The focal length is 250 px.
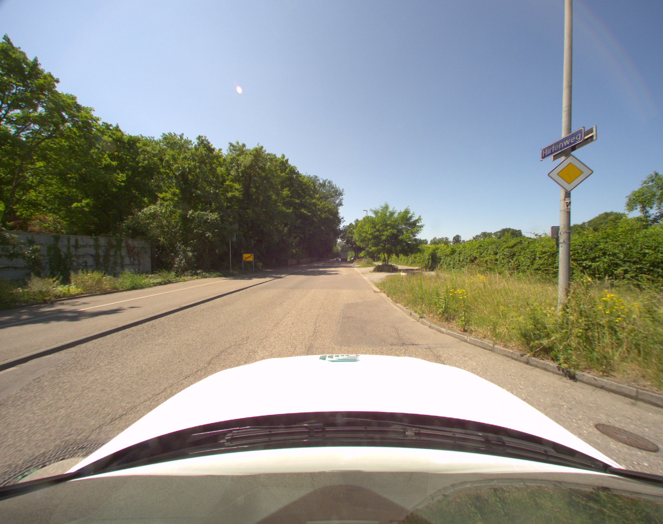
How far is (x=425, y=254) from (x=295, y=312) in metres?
23.2

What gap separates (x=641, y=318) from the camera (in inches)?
130

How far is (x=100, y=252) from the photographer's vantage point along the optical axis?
14947 millimetres

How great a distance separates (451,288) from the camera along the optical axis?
20.6ft

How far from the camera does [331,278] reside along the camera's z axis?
18.8m

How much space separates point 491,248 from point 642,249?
743 cm

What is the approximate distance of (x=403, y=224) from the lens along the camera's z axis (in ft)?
77.7

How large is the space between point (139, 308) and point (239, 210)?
1890cm

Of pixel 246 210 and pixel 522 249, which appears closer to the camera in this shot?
pixel 522 249

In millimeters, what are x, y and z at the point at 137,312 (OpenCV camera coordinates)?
(-5015, 1299, 6258)

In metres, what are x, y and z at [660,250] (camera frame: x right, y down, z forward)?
(8.84, -0.28, 6.76)

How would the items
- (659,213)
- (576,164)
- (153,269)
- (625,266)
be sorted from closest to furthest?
(576,164) < (625,266) < (659,213) < (153,269)

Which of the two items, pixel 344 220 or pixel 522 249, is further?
pixel 344 220

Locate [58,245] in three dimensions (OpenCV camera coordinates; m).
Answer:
(-14.57, -0.79, 13.02)

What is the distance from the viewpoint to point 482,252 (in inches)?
609

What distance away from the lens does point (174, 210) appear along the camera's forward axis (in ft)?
60.6

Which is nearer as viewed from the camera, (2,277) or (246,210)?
(2,277)

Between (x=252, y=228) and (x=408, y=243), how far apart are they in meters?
15.6

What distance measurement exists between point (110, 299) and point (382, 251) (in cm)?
1880

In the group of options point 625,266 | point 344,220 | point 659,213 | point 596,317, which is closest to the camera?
point 596,317

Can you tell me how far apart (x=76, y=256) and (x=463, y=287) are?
19.3 metres

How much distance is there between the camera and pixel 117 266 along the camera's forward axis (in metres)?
15.8

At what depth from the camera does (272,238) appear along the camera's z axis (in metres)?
27.3
